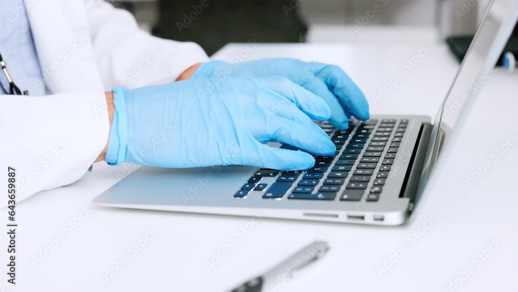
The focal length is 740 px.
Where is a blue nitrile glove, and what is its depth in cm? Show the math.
Position in the image: (218, 124)
Endpoints: (113, 126), (329, 116)
Size in the image = √((329 − 113)² + (126 − 116)²) = 216 px
Real size ≈ 17.4 cm
Depth = focal length × real size / size in the image = 740 × 17.4 / 216 = 59.6 cm
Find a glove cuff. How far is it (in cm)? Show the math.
Position in the image: (118, 129)
Endpoints: (116, 165), (121, 86)
Size in the image = √((121 − 116)² + (165 − 86)²) = 79 px
Real size ≈ 6.4 cm
Depth = focal length × real size / size in the image = 740 × 6.4 / 79 = 59.9 cm
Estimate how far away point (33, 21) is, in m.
0.742
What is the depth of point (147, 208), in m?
0.540
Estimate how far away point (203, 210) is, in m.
0.528
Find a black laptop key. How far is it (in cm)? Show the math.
Position in the image: (313, 196)
Endpoints: (288, 196), (335, 195)
Size in the image = √((335 − 288)² + (196 − 195)²) = 47 px
Real size ≈ 3.4 cm
Depth = focal length × real size / size in the image = 740 × 3.4 / 47 = 53.5 cm
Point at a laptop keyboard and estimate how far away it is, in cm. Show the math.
Position in the image: (338, 168)
Endpoints: (234, 196), (403, 134)
Size in the image = √((403 − 234)² + (196 − 134)²) = 180 px
Real size ≈ 14.0 cm
Depth = focal length × real size / size in the image = 740 × 14.0 / 180 = 57.6 cm
